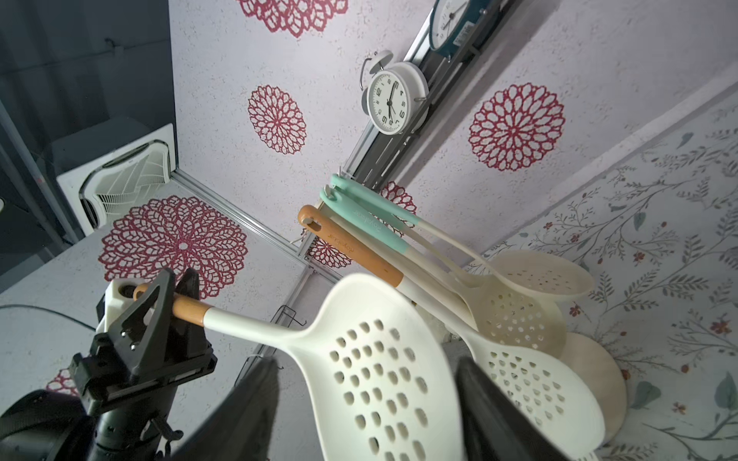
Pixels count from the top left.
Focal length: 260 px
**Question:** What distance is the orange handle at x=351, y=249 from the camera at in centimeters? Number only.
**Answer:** 26.6

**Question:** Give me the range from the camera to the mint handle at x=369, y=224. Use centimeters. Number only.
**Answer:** 28.2

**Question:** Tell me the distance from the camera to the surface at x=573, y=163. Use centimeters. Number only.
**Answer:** 53.4

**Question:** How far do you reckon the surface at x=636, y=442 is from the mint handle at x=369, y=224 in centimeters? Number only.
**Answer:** 35.4

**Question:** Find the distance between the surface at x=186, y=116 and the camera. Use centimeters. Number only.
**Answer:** 77.0

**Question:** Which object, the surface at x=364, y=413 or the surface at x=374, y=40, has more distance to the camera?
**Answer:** surface at x=374, y=40

